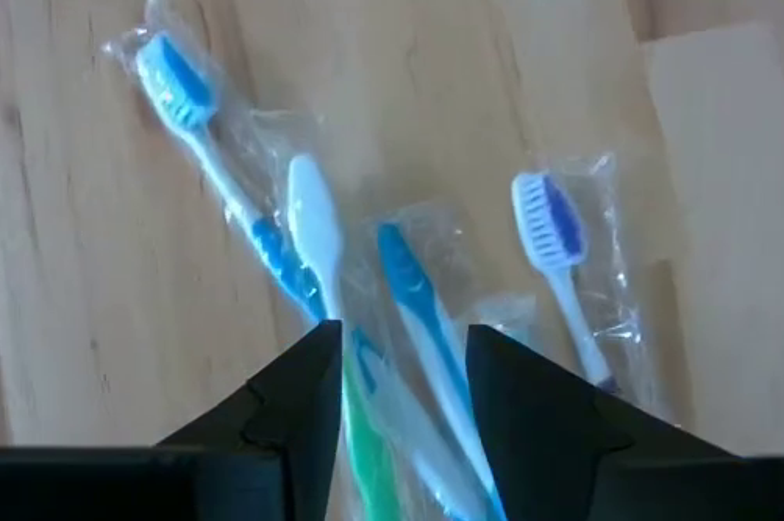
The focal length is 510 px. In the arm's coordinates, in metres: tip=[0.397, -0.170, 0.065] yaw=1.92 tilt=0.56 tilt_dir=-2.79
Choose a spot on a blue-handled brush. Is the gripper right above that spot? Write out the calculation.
Blue-handled brush: at (422, 343)
Spot straight below the gripper: (395, 360)
Error right in the picture ≈ 0.008 m
Error up in the picture ≈ 0.005 m
Picture right, in the arm's axes = (cos(yaw), sin(yaw)) = (cos(1.92), sin(1.92)) = (-0.342, 0.940)
Picture up, in the arm's axes = (-sin(yaw), cos(yaw)) = (-0.940, -0.342)
Move = error right · picture right + error up · picture up = 0.008 · (-0.342, 0.940) + 0.005 · (-0.940, -0.342) = (-0.007, 0.006) m
New position = tip + move = (0.397, -0.170) + (-0.007, 0.006) = (0.390, -0.164) m
Distance to move = √((-0.007)² + 0.006²) = 0.009 m
Lined up (within 0.02 m)? 0.009 < 0.02, so yes
